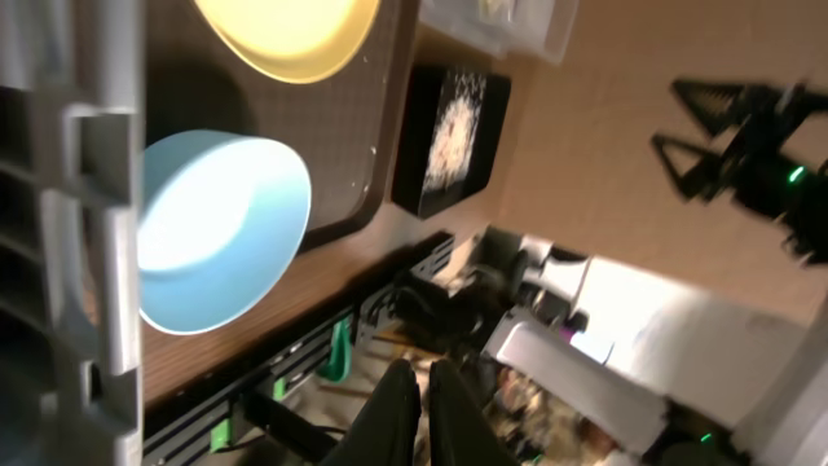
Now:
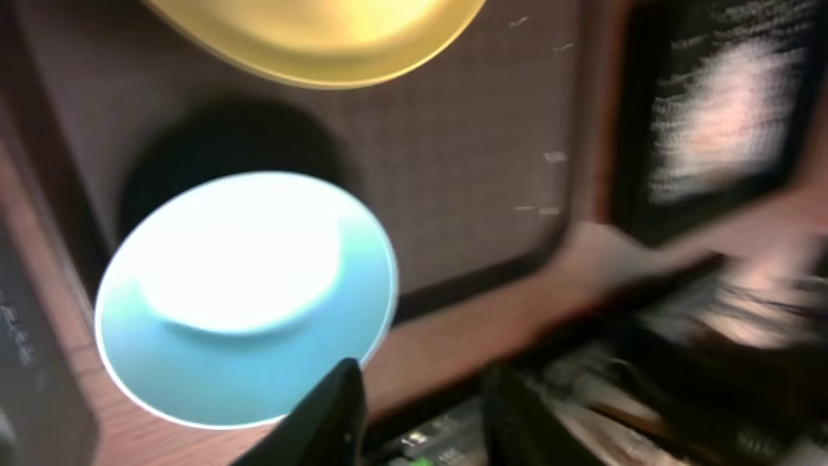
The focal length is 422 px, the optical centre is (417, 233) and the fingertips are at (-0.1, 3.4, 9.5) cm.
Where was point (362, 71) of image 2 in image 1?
[286, 73]
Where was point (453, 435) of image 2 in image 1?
[301, 357]
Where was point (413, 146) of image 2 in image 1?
[300, 130]
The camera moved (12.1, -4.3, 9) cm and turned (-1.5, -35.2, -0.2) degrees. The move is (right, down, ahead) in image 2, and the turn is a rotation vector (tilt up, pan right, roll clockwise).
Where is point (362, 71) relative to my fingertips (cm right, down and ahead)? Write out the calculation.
Match in image 1: (286, 73)
Lens distortion: small
With the camera's turn undone = (286, 73) rotated by (1.5, 35.2, 0.2) degrees = (554, 59)
Shift in x = 554 - 362 = 192 px
Pixels from centre = 554 - 417 = 137 px
Depth = (focal length * move right - pixels from centre * move ahead) / shift = (422 * 12.1 - 137 * 9) / 192 = (5106.2 - 1233) / 192 = 3873.2 / 192 = 20.2 cm
Right of the camera = (x - centre x) * depth / focal length = (362 - 417) * 20.2 / 422 = -2.6 cm
Down from the camera = (y - centre y) * depth / focal length = (71 - 233) * 20.2 / 422 = -7.8 cm
Offset = (right, down, depth) - fingertips = (-2.6, -7.8, 20.2) - (-0.1, 3.4, 9.5) = (-2.5, -11.2, 10.7) cm
Between the fingers? no
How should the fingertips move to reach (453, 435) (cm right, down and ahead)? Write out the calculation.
Match in image 1: (301, 357)
Lens distortion: small
With the camera's turn undone = (301, 357) rotated by (1.5, 35.2, 0.2) degrees = (569, 348)
Shift in x = 569 - 453 = 116 px
Pixels from centre = 569 - 417 = 152 px
Depth = (focal length * move right - pixels from centre * move ahead) / shift = (422 * 12.1 - 152 * 9) / 116 = (5106.2 - 1368) / 116 = 3738.2 / 116 = 32.2 cm
Right of the camera = (x - centre x) * depth / focal length = (453 - 417) * 32.2 / 422 = 2.7 cm
Down from the camera = (y - centre y) * depth / focal length = (435 - 233) * 32.2 / 422 = 15.4 cm
Offset = (right, down, depth) - fingertips = (2.7, 15.4, 32.2) - (-0.1, 3.4, 9.5) = (2.8, 12.0, 22.7) cm
Between the fingers? no
